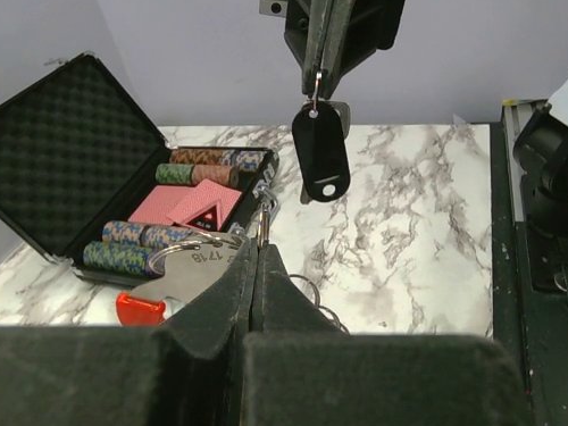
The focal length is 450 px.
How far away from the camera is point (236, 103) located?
0.907 m

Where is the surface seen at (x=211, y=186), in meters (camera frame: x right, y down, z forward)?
(-0.111, -0.041, 0.684)

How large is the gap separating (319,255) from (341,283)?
5.7 cm

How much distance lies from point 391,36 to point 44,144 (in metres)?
0.561

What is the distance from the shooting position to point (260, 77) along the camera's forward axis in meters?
0.851

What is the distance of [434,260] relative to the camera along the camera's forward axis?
534 millimetres

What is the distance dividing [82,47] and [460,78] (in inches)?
27.29

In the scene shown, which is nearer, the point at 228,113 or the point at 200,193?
the point at 200,193

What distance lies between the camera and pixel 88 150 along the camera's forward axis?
0.683 meters

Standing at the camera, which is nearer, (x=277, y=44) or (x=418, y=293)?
(x=418, y=293)

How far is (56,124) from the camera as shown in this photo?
64.9 centimetres

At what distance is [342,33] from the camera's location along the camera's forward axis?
0.185 m

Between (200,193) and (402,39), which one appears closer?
(200,193)

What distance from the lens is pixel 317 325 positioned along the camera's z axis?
8.3 centimetres

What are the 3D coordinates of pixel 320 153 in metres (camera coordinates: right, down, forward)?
(0.016, -0.026, 0.196)

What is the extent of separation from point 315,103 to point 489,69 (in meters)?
0.657

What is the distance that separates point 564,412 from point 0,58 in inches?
33.68

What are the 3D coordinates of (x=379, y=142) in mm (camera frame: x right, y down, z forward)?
(162, -119, 748)

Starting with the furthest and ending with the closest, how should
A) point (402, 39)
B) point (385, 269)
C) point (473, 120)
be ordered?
point (473, 120) → point (402, 39) → point (385, 269)

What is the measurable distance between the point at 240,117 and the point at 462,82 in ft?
1.428

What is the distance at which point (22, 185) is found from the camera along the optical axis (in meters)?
0.596

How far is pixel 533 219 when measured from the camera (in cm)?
52.7

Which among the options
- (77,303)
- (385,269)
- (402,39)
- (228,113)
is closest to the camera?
(385,269)
